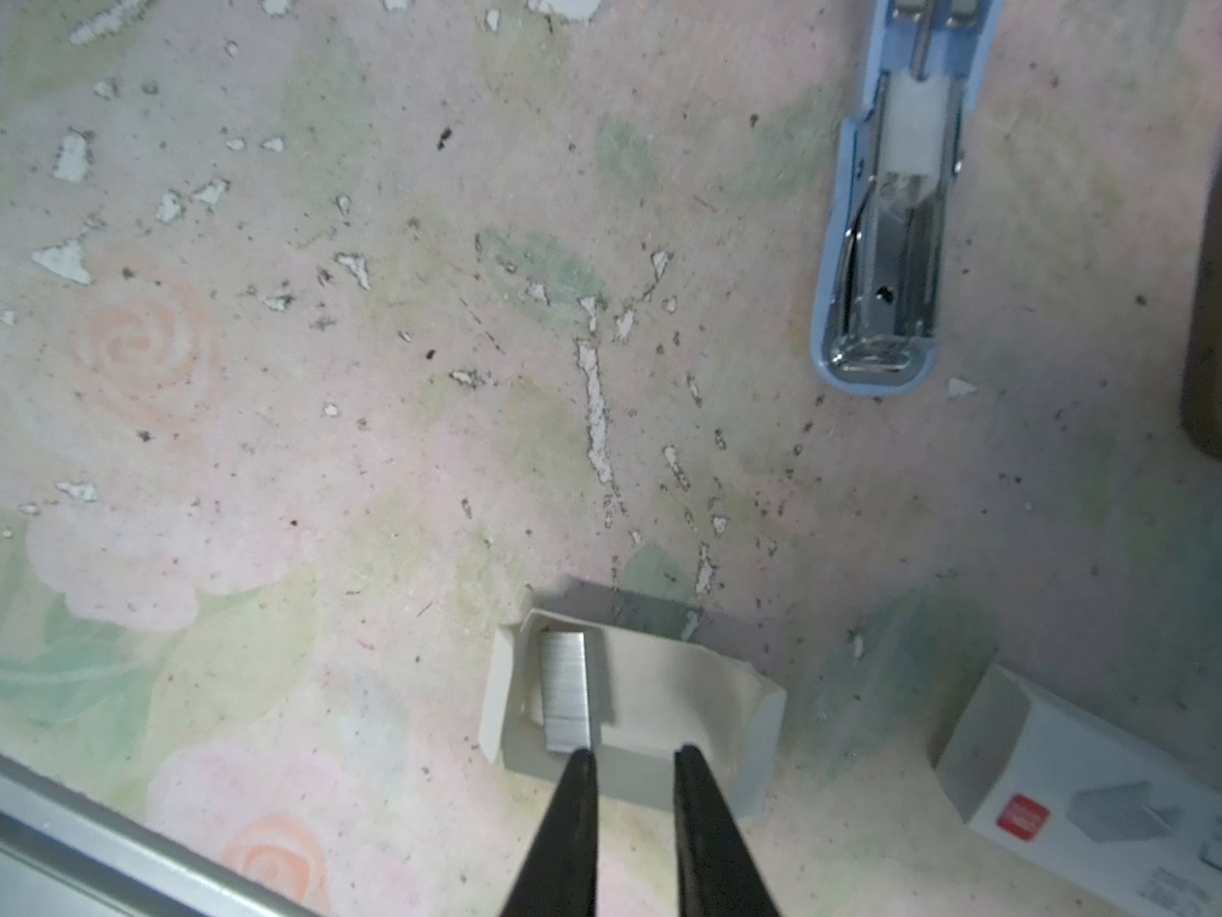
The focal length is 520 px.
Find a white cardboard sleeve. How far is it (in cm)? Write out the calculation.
Pixel: (1100, 800)
Endpoints: (1061, 876), (1135, 737)
Size in pixels = √((1135 - 1061)² + (876 - 737)²) = 157 px
Physical size ≈ 3.2 cm
Distance = focal length × physical size / size in pixels = 520 × 3.2 / 157 = 10.6 cm
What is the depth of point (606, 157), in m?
0.125
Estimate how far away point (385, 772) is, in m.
0.134
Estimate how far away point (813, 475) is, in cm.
12.6
